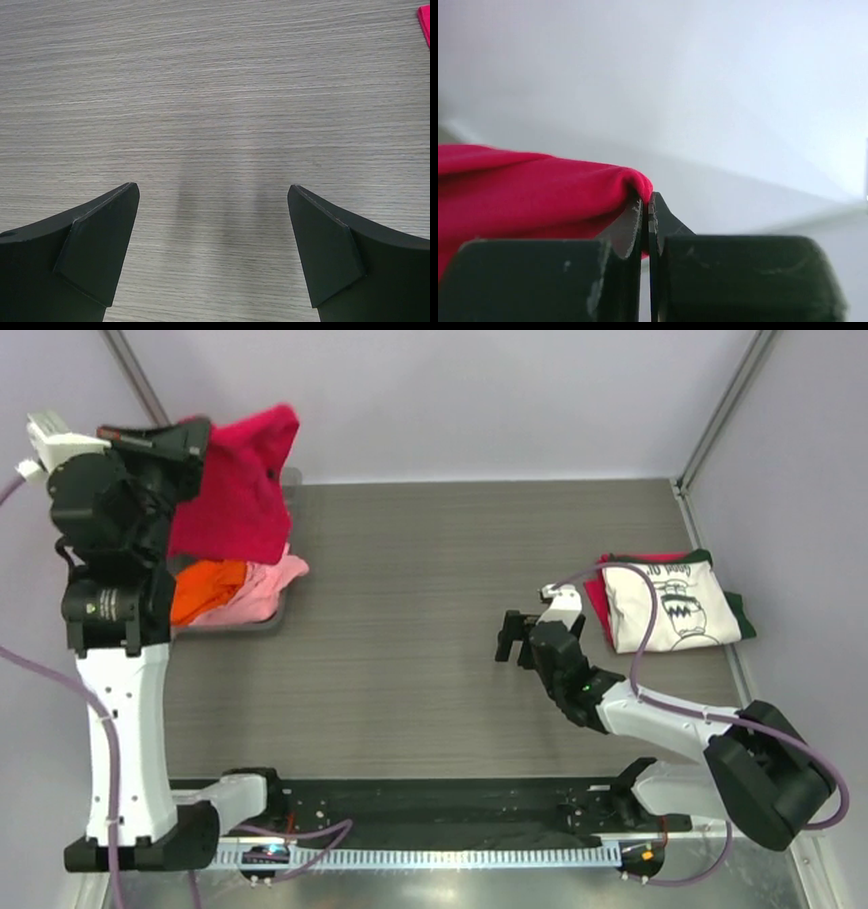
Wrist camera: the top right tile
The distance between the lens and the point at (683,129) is 662 millimetres.
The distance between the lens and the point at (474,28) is 482 millimetres.
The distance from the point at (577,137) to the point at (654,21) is 331 millimetres.
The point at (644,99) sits 598 millimetres from the camera.
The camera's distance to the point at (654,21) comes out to 487 millimetres.
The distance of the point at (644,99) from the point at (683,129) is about 132 millimetres.
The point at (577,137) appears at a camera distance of 666 millimetres.
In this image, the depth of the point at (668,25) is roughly 492 millimetres.
